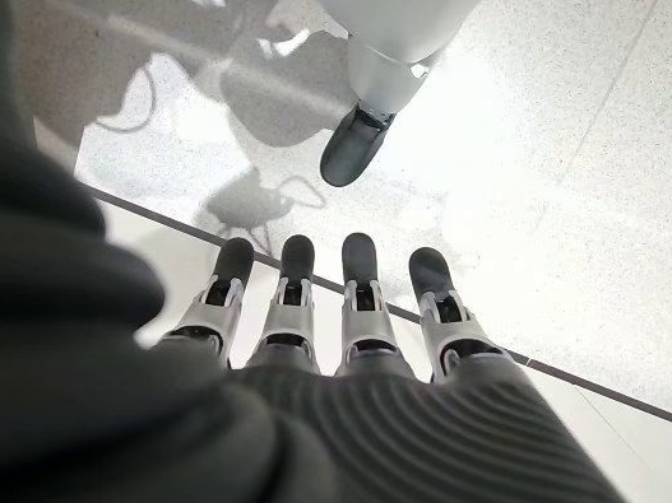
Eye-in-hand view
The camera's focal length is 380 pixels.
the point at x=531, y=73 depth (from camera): 56 centimetres
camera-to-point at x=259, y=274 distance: 48 centimetres
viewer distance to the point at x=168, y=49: 54 centimetres
